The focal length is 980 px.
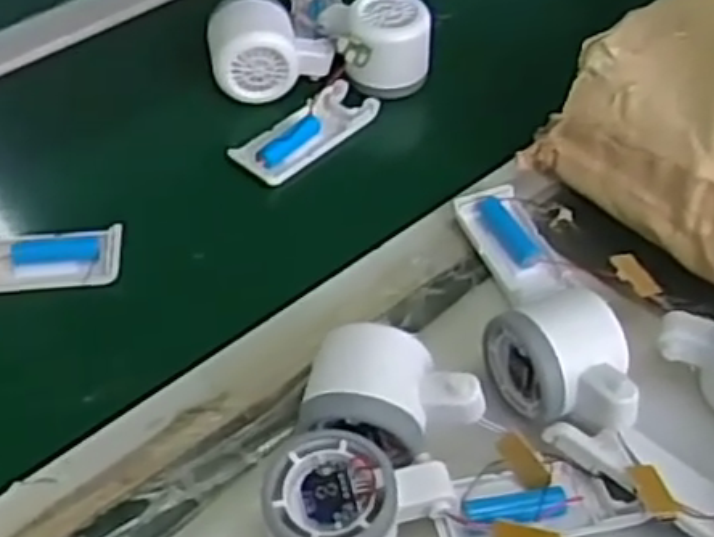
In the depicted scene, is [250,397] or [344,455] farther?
[250,397]

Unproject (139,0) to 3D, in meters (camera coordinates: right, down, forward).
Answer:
(-0.165, -0.202, 0.752)

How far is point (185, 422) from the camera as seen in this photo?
505mm

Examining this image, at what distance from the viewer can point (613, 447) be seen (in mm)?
467

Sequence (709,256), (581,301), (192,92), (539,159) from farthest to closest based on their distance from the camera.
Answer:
1. (192,92)
2. (539,159)
3. (709,256)
4. (581,301)

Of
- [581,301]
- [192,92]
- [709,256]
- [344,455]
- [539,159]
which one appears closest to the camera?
[344,455]

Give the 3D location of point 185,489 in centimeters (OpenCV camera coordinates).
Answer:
(-8.3, 10.7, 47.5)

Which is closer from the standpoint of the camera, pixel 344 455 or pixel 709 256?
pixel 344 455

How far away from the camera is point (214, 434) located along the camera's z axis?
1.632 ft

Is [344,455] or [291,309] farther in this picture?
[291,309]

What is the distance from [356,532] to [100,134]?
1.295 ft

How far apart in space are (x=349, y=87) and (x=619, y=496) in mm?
346

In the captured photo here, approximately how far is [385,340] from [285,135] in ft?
0.739

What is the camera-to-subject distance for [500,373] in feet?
1.641

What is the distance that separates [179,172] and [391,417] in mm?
284

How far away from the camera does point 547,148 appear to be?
1.929ft

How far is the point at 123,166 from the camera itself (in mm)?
677

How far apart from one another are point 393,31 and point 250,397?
28.1cm

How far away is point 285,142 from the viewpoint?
2.103ft

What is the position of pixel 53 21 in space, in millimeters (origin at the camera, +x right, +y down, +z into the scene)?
(-226, -184, 744)

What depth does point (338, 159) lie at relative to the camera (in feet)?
2.145

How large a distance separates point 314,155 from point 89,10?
236 mm

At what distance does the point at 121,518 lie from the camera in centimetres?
46.6
